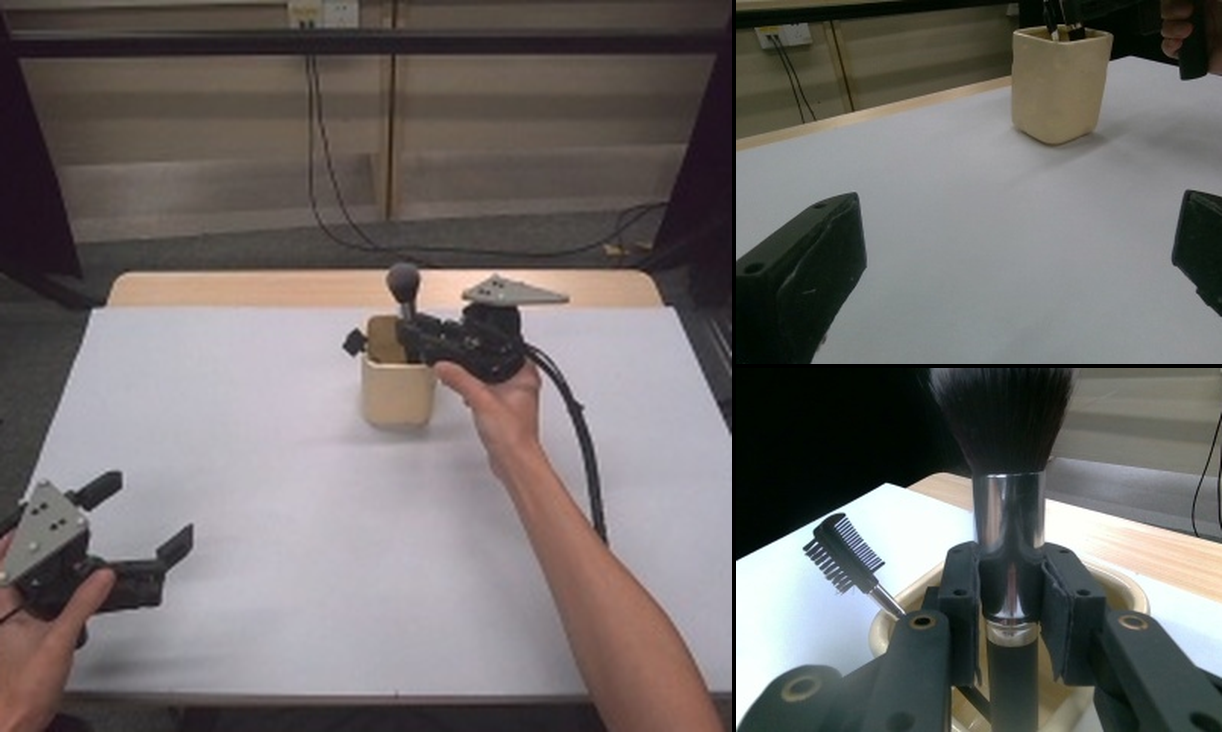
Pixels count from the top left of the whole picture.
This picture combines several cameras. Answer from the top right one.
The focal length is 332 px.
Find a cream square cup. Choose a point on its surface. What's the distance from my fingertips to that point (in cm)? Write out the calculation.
Where the fingertips would meet: pixel (1015, 205), depth ≈ 11.4 cm
Cream square cup: pixel (1059, 84), depth ≈ 31.9 cm
Ahead = object depth − fingertip depth = 31.9 − 11.4 = 20.5 cm
Right of the fingertips ≈ 6.1 cm
Down from the fingertips ≈ -10.3 cm
Straight-line distance = √(ahead² + right² + down²) = √(20.5² + 6.1² + (-10.3)²) = 23.7 cm
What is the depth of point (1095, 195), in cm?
28.9
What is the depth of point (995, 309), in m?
0.196
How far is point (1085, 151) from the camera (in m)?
0.355
